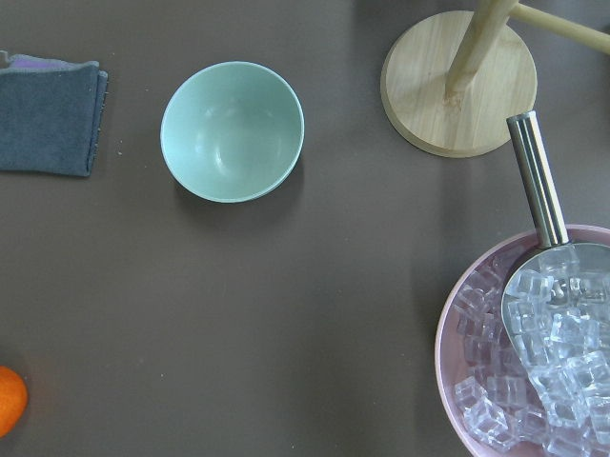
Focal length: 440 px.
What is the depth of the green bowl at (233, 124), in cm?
41.5
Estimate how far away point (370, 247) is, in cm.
43.2
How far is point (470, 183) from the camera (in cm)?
43.0
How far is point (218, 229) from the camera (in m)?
0.450
